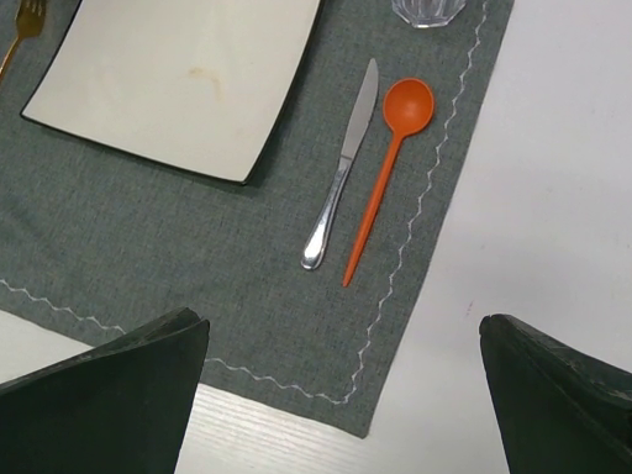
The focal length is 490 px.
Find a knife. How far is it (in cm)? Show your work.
Pixel: (368, 94)
Opposite edges: (307, 269), (377, 67)
Size in the image = √((377 − 307)² + (269 − 67)²) = 214 px
Physical size ≈ 18.2 cm
Distance from the camera = focal length × physical size ÷ size in the image = 490 × 18.2 ÷ 214 = 41.7 cm
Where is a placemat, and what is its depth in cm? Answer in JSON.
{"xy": [85, 240], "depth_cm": 40.8}
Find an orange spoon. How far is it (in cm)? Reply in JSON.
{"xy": [409, 101], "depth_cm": 39.6}
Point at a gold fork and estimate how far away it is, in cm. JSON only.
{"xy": [30, 17], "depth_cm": 44.3}
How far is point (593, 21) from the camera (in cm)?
40.9
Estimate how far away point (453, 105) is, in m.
0.404
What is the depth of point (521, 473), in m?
0.116
